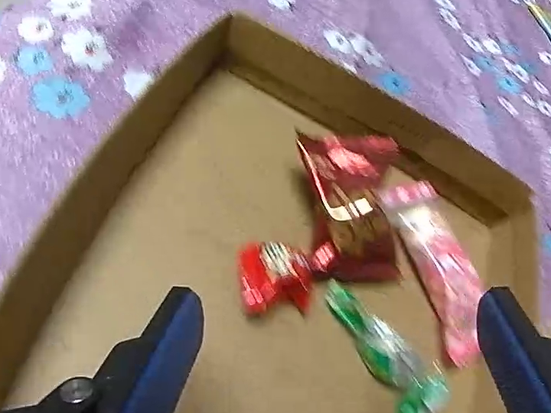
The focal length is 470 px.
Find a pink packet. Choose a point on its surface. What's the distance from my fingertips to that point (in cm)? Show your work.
Where the fingertips would meet: pixel (340, 291), depth ≈ 13.1 cm
Pink packet: pixel (436, 267), depth ≈ 22.1 cm
Ahead = object depth - fingertip depth = 22.1 - 13.1 = 9.0 cm
Right of the fingertips ≈ 4.6 cm
Down from the fingertips ≈ 1.3 cm
Distance = sqrt(ahead^2 + right^2 + down^2) = sqrt(9.0^2 + 4.6^2 + 1.3^2) = 10.2 cm
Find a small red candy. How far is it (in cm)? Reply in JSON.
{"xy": [272, 273], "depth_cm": 18.1}
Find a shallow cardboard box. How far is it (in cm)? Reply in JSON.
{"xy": [184, 83], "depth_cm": 20.8}
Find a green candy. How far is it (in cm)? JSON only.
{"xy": [383, 354], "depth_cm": 18.6}
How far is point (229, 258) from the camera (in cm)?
19.1
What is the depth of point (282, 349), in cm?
18.0
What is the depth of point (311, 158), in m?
0.208
